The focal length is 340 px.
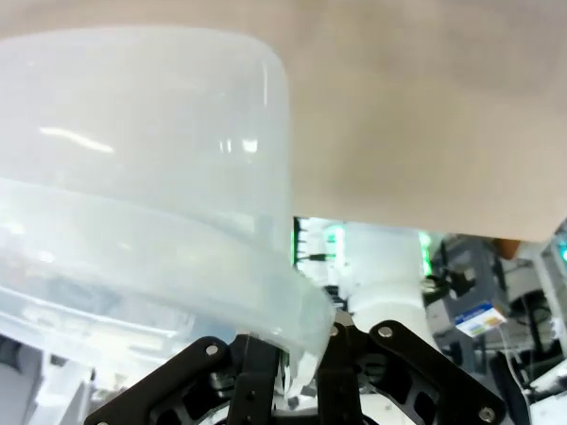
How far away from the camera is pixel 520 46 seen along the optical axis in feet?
0.699

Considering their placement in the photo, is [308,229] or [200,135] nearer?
[200,135]

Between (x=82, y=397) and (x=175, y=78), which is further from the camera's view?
(x=82, y=397)

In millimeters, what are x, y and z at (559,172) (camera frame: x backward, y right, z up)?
(-290, 306, 46)

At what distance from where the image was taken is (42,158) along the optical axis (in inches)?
9.23

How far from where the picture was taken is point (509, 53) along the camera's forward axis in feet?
0.721

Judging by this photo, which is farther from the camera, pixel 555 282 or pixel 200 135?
pixel 555 282

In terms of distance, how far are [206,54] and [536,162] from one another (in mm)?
333

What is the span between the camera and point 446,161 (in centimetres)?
30.4

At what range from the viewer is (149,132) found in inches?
9.33

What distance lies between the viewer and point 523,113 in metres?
0.255

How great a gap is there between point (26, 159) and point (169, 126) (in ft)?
0.445

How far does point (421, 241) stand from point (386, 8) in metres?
0.370

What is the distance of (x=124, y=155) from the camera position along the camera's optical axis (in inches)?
9.43

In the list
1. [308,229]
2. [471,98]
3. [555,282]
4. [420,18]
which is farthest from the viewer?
[555,282]

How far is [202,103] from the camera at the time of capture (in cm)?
23.8

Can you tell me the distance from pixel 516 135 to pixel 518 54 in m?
0.084

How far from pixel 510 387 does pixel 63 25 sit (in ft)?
8.534

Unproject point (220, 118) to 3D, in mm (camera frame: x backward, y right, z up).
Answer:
(-243, -46, 69)

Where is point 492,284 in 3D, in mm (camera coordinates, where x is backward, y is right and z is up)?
(-1336, 953, -326)

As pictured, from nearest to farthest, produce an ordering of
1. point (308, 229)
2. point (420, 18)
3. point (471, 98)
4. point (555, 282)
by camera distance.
1. point (420, 18)
2. point (471, 98)
3. point (308, 229)
4. point (555, 282)

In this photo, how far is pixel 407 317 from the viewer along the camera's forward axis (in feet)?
1.325

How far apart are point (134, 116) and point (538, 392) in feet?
5.674
